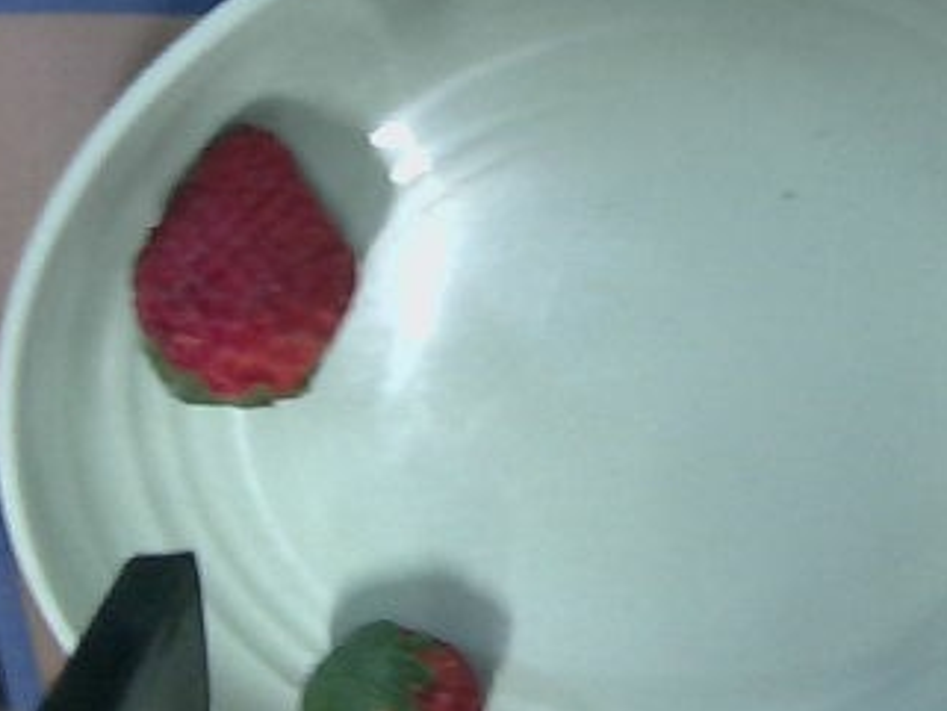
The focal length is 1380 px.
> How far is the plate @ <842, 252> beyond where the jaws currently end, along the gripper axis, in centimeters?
5.2
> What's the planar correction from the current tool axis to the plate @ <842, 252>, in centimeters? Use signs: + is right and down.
[3.5, -2.7]
